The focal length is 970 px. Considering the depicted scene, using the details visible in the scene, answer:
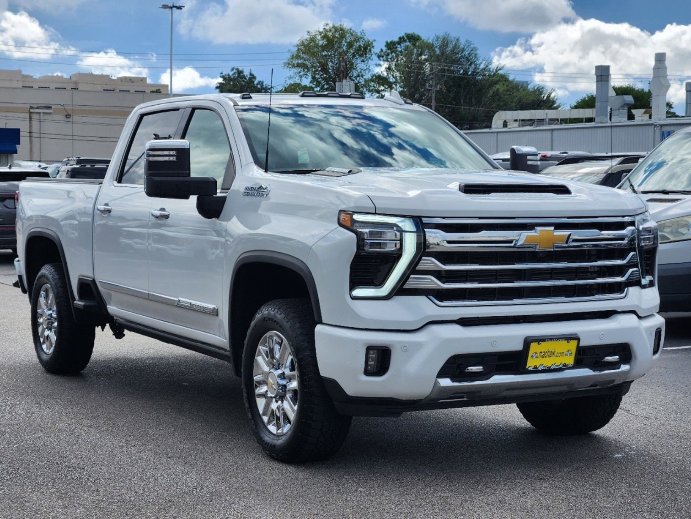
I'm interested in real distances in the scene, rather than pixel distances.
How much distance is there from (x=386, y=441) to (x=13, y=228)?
14588mm

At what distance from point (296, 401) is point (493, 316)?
1.12 meters

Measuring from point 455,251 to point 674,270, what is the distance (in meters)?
5.29

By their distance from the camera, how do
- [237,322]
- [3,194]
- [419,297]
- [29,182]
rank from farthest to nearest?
[3,194] → [29,182] → [237,322] → [419,297]

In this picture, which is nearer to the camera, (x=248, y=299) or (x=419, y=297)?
(x=419, y=297)

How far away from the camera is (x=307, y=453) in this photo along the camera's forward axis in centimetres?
500

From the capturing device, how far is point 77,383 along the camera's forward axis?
24.9ft

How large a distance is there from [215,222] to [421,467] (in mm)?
1832

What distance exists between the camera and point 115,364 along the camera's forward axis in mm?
8591

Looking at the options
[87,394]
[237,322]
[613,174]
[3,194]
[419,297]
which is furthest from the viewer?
[3,194]

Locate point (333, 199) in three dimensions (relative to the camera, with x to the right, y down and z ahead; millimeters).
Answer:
(-58, -292, 4721)

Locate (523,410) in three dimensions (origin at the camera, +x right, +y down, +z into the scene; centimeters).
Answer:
(112, 94, 608)

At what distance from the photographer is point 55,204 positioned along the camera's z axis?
784 cm

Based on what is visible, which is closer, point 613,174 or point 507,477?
point 507,477

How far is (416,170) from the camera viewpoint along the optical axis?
5.63m

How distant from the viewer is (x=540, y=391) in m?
4.82

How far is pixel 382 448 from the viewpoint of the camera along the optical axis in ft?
18.3

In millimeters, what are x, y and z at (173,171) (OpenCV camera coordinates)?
(-974, -499, 5508)

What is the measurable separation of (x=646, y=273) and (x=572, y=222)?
74cm

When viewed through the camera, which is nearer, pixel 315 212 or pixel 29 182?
pixel 315 212

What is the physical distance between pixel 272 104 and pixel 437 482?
2.63 m

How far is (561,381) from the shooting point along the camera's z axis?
15.8 feet

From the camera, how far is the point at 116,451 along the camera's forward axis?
5473 millimetres
